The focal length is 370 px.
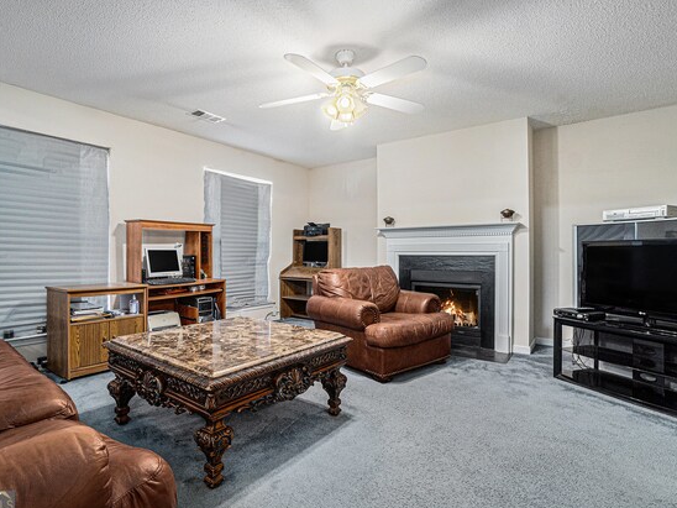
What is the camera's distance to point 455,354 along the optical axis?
406cm

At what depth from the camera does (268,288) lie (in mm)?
5761

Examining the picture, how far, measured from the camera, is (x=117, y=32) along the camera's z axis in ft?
7.97

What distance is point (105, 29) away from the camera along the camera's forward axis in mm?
2386

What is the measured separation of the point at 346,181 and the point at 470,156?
7.22ft

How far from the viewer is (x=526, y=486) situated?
1772 mm

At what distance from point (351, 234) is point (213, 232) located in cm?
218

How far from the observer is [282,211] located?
5.99 meters

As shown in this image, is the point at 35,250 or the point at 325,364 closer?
the point at 325,364

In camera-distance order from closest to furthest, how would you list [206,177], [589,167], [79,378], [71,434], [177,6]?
[71,434] < [177,6] < [79,378] < [589,167] < [206,177]

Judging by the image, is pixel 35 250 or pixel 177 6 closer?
pixel 177 6

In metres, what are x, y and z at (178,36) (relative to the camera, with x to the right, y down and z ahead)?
(-1.08, -1.46, 2.47)

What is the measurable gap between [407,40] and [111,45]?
2056 millimetres

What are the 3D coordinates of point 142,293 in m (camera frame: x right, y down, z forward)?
(-1.95, 0.39, 3.66)

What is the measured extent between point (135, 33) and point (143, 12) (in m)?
0.27

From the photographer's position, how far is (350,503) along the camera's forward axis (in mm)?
1624

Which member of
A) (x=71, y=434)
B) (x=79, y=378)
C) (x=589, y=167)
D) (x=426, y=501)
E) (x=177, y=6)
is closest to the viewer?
(x=71, y=434)

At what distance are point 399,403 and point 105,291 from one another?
2.69 metres

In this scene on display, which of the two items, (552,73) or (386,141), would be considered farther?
(386,141)

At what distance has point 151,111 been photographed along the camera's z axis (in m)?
3.87

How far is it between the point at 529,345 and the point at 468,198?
1.77m

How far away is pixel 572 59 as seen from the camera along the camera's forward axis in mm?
2795

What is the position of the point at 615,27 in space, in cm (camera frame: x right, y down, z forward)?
(176, -144, 238)
